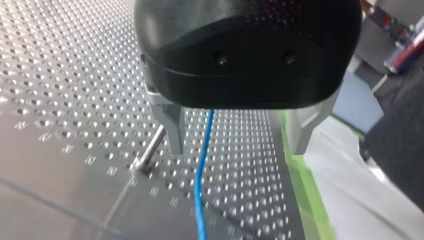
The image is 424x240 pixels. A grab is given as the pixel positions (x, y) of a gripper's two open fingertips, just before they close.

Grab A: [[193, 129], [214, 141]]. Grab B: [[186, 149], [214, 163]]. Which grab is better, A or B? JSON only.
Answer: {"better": "B", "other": "off_balance"}

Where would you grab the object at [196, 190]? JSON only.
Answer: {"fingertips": [[186, 161], [209, 172]]}

